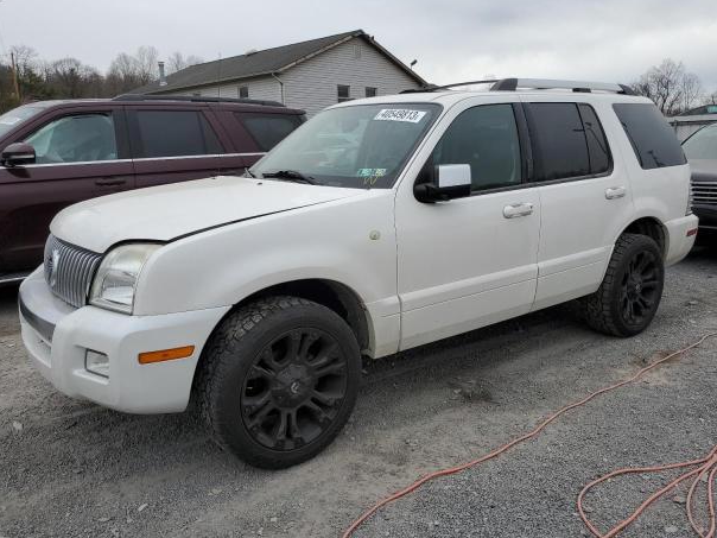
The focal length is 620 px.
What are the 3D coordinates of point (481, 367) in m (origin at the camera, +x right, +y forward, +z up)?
(0.85, 4.26, -0.68)

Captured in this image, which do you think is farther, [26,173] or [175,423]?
[26,173]

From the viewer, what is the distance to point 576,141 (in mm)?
4255

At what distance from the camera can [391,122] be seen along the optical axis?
12.1ft

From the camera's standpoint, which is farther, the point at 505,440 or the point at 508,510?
the point at 505,440

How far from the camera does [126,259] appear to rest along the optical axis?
2651 mm

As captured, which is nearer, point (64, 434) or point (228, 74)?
point (64, 434)

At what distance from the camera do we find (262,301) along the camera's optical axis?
2902mm

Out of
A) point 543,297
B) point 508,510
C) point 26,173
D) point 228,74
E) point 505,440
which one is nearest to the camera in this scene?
point 508,510

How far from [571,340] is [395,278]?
2.20 meters

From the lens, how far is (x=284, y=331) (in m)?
2.83

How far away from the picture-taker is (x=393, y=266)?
3.22 metres

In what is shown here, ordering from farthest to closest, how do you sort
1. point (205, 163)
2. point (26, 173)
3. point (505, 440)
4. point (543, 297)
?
point (205, 163)
point (26, 173)
point (543, 297)
point (505, 440)

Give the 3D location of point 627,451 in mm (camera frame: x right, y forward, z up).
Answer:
(1373, 3137, -934)

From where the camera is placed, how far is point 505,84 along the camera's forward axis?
13.4 feet

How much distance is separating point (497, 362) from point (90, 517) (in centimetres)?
276

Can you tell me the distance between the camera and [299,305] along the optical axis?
2910mm

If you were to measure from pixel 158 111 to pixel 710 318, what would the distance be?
5.47 m

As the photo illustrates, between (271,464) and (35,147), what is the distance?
4.02m

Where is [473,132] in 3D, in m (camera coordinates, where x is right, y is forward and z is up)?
(0.68, 3.68, 0.82)

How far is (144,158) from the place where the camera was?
591 centimetres

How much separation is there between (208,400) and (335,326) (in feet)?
2.26

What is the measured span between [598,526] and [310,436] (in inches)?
53.3
